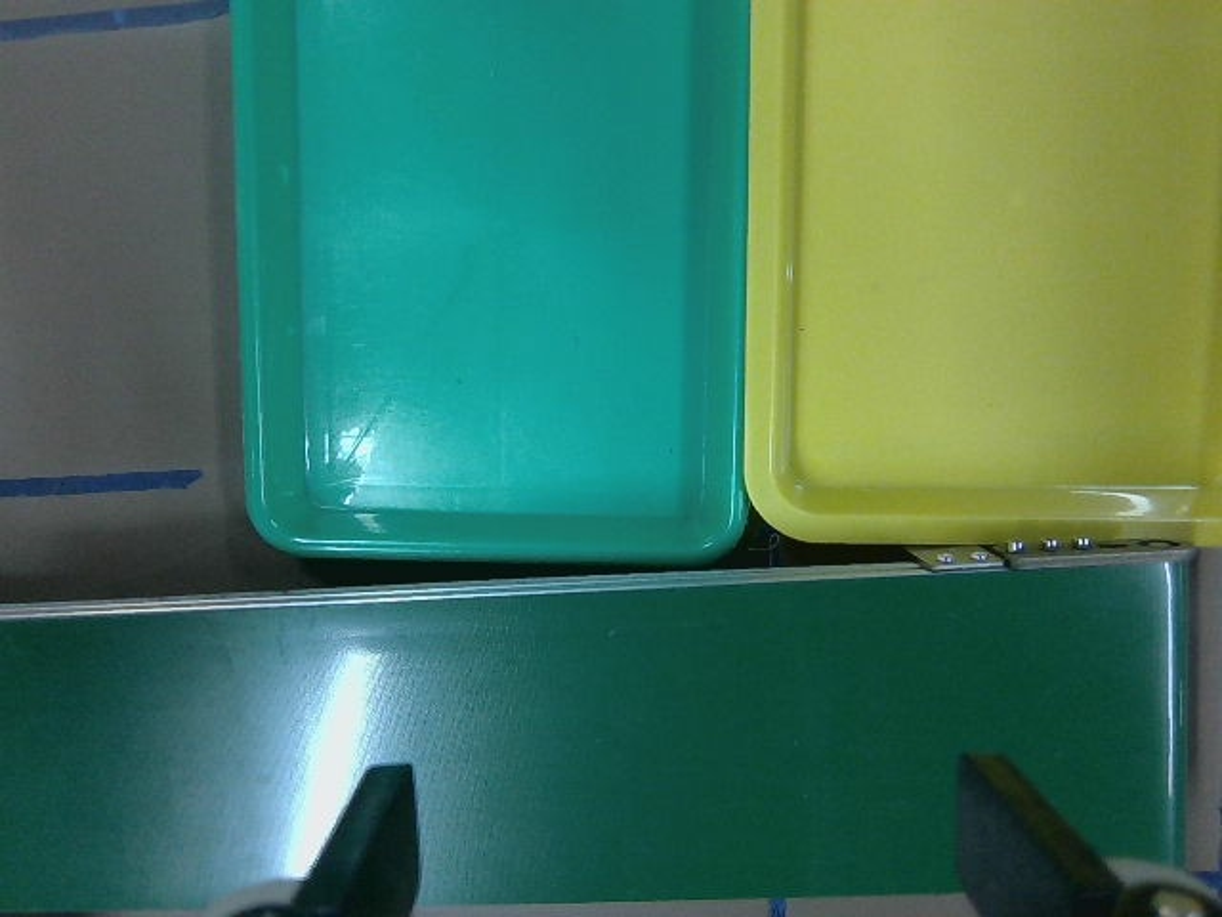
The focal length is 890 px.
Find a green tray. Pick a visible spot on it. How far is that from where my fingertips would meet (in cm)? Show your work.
Where the fingertips would meet: at (680, 778), depth ~ 16.0 cm
Green tray: at (493, 190), depth ~ 44.9 cm
Forward = object depth - fingertip depth = 44.9 - 16.0 = 28.9 cm
Right of the fingertips ~ -7.3 cm
Down from the fingertips ~ -19.3 cm
Straight-line distance = sqrt(forward**2 + right**2 + down**2) = sqrt(28.9**2 + (-7.3)**2 + (-19.3)**2) = 35.5 cm
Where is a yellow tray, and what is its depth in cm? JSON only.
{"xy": [986, 291], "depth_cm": 44.0}
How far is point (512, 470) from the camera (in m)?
0.464
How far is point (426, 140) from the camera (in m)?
0.448
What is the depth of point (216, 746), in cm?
41.6
